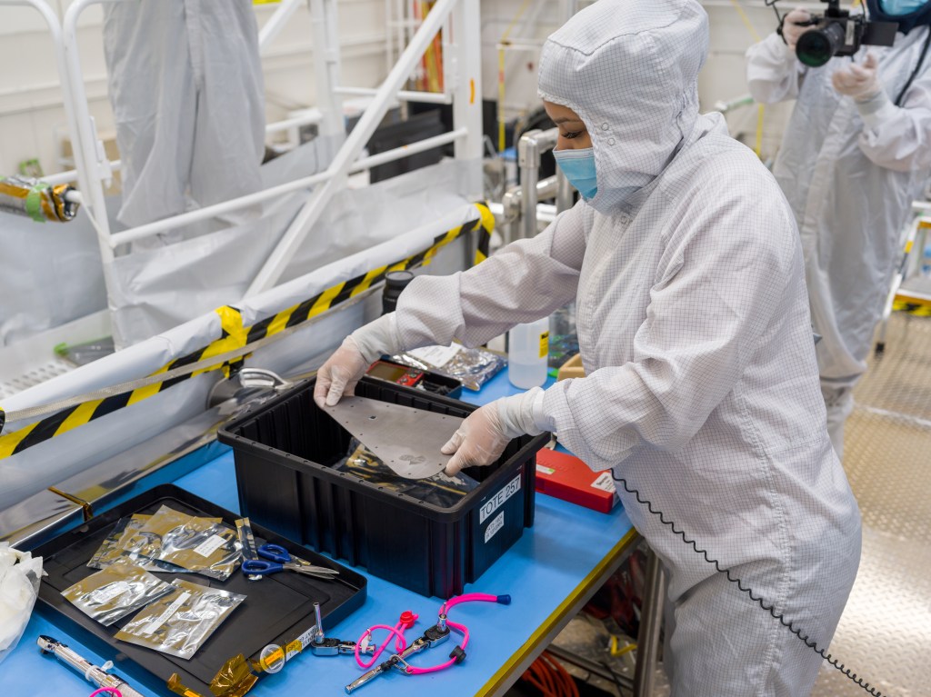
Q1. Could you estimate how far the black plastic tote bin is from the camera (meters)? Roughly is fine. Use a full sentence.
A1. The camera sees the black plastic tote bin at a depth of 2.0 metres.

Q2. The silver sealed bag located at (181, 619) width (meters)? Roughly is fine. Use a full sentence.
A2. To fit around the silver sealed bag located at (181, 619), the fingers should spread 0.1 metres.

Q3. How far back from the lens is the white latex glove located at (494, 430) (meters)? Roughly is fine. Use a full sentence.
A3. In camera coordinates, the white latex glove located at (494, 430) has a depth of 2.0 metres.

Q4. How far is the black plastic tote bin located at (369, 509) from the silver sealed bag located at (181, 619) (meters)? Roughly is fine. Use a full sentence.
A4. The actual distance between the black plastic tote bin located at (369, 509) and the silver sealed bag located at (181, 619) is close to 0.3 metres.

